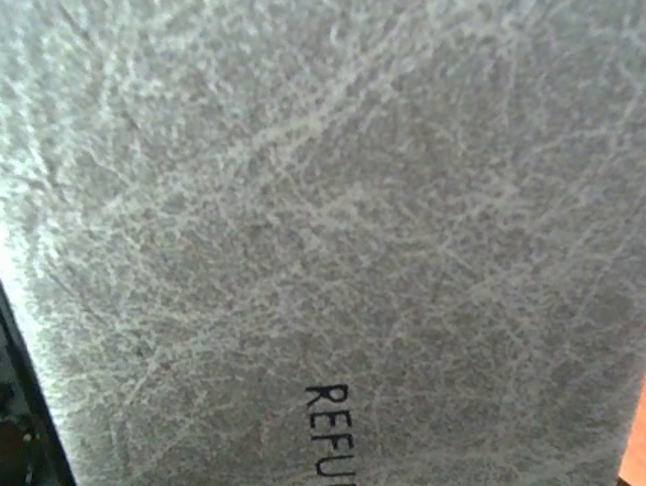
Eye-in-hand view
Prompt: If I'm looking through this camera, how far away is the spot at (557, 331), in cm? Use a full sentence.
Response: The spot at (557, 331) appears at a camera distance of 6.0cm.

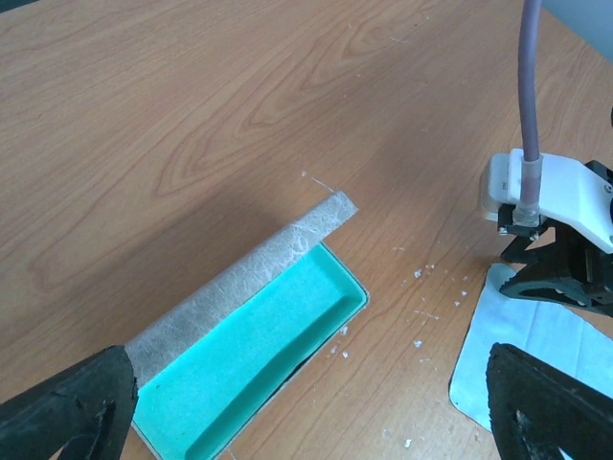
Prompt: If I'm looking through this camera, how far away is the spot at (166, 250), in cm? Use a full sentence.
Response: The spot at (166, 250) appears at a camera distance of 25.8cm.

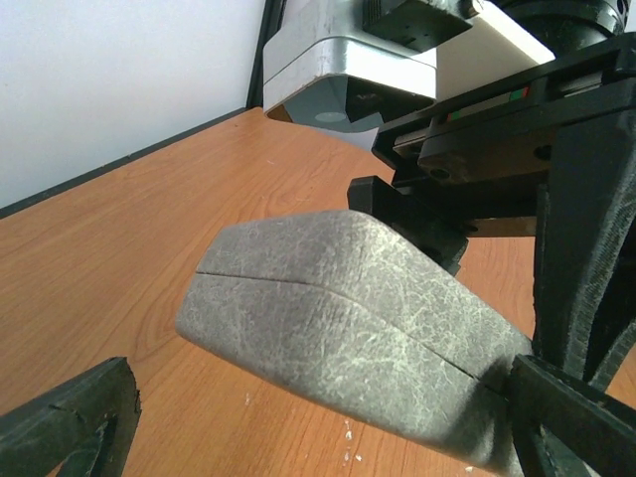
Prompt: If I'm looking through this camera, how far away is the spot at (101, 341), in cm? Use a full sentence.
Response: The spot at (101, 341) appears at a camera distance of 29.1cm.

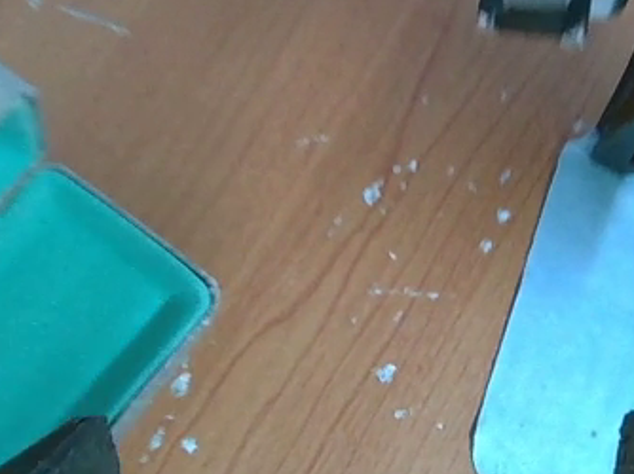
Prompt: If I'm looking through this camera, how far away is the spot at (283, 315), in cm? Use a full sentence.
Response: The spot at (283, 315) appears at a camera distance of 22.4cm.

